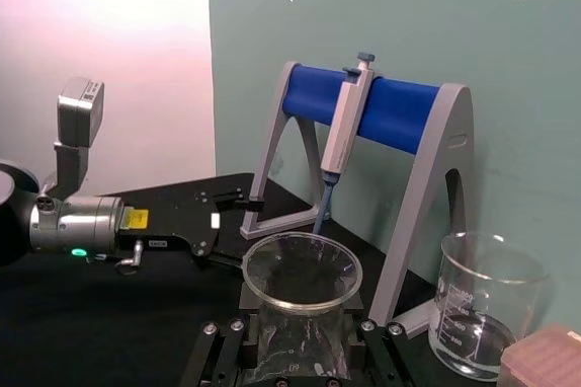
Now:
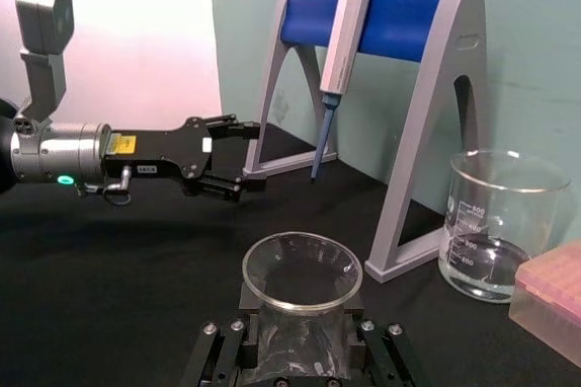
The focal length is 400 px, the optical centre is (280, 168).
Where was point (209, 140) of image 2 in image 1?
[216, 215]
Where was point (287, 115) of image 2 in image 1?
[282, 170]
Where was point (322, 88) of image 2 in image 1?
[323, 167]
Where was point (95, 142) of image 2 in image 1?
[111, 218]
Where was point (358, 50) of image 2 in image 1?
[357, 133]
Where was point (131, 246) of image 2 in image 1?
[132, 310]
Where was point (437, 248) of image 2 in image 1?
[428, 322]
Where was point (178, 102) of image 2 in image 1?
[175, 148]
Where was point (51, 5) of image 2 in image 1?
[89, 108]
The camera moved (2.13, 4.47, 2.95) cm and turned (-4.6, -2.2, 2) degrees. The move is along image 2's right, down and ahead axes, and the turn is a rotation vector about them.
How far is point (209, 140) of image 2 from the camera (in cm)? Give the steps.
In image 1: (216, 215)
Lens distortion: small
Without the rotation = (216, 215) rotated by (4.6, 2.2, -2) degrees = (233, 184)
Shift in y = 184 − 140 = 44 px
Pixels from centre = 184 − 168 = 16 px
Depth = (focal length × move down − pixels from centre × move ahead) / shift = (400 × 4.47 − 16 × 2.95) / 44 = (1788 − 47.2) / 44 = 1740.8 / 44 = 39.6 cm
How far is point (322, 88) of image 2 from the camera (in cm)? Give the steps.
In image 1: (323, 167)
Lens distortion: small
Without the rotation = (323, 167) rotated by (4.6, 2.2, -2) degrees = (338, 133)
Shift in y = 133 − 88 = 45 px
Pixels from centre = 133 − 168 = -35 px
Depth = (focal length × move down − pixels from centre × move ahead) / shift = (400 × 4.47 − (-35) × 2.95) / 45 = (1788 − (-103.25)) / 45 = 1891.25 / 45 = 42.0 cm
